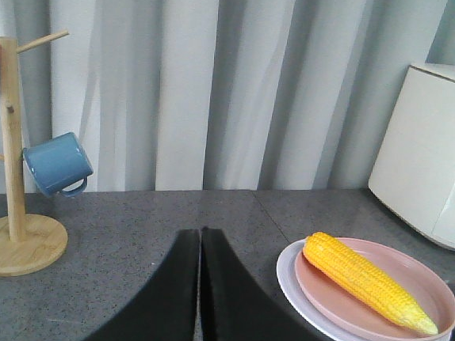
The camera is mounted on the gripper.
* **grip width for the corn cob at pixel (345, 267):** 1.8 in
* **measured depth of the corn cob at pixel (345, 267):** 20.4 in
